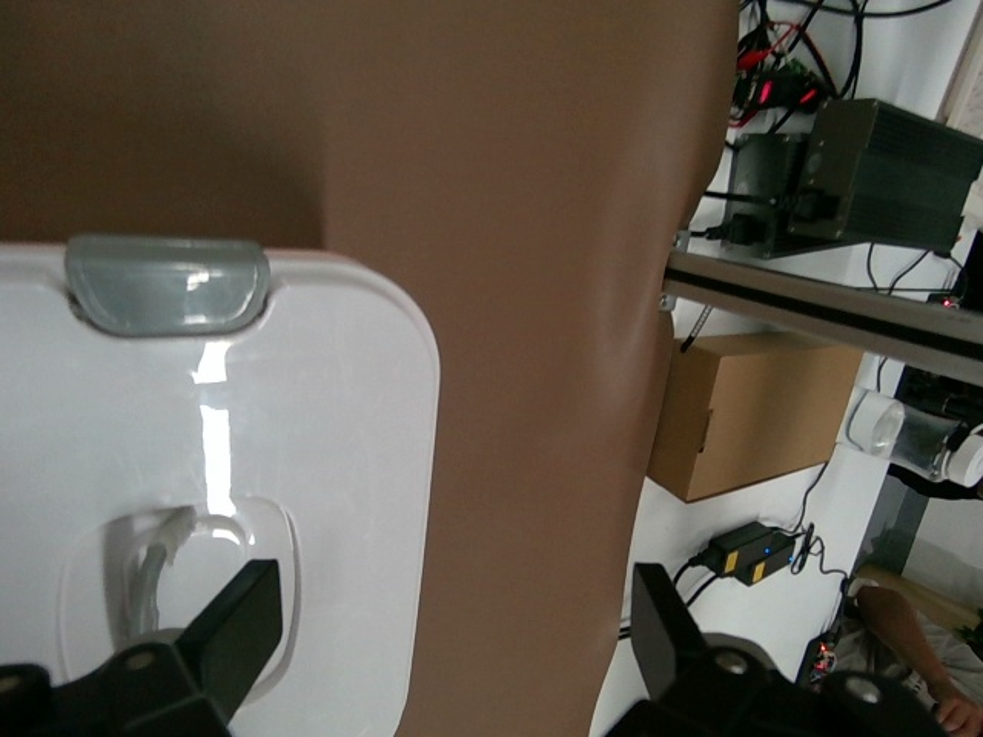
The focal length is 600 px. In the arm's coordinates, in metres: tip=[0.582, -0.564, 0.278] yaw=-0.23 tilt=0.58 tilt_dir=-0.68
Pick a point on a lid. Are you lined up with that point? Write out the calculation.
Lid: at (169, 459)
Where the gripper would land: (325, 431)
Gap right in the image ≈ -0.064 m
Gap up in the image ≈ 0.005 m (as if seen from straight overhead; perspective puts the point's pixel below the landing spot)
Image right, in the arm's axes = (cos(yaw), sin(yaw)) = (cos(-0.23), sin(-0.23)) = (0.974, -0.228)
Image up, in the arm's axes = (-sin(yaw), cos(yaw)) = (0.228, 0.974)
Move = gap right × image right + gap up × image up = -0.064 × (0.974, -0.228) + 0.005 × (0.228, 0.974) = (-0.061, 0.019) m
New position = tip + move = (0.582, -0.564) + (-0.061, 0.019) = (0.521, -0.545) m
Length of the move = √((-0.061)² + 0.019²) = 0.064 m
Lined up (within 0.02 m)? 0.064 ≥ 0.02, so no
